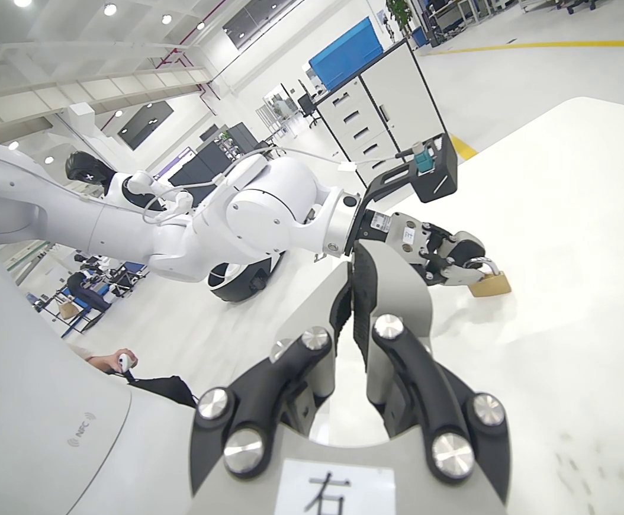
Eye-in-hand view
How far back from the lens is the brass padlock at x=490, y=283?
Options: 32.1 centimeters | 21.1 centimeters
32.1 centimeters
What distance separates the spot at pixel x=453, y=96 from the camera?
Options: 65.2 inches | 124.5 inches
124.5 inches
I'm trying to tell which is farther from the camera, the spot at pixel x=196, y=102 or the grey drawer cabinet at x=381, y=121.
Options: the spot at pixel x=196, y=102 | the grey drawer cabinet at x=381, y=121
the spot at pixel x=196, y=102
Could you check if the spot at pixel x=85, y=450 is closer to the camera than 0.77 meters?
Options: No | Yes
Yes
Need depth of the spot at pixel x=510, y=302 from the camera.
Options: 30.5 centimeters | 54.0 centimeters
30.5 centimeters
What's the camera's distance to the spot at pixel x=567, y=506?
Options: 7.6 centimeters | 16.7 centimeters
16.7 centimeters
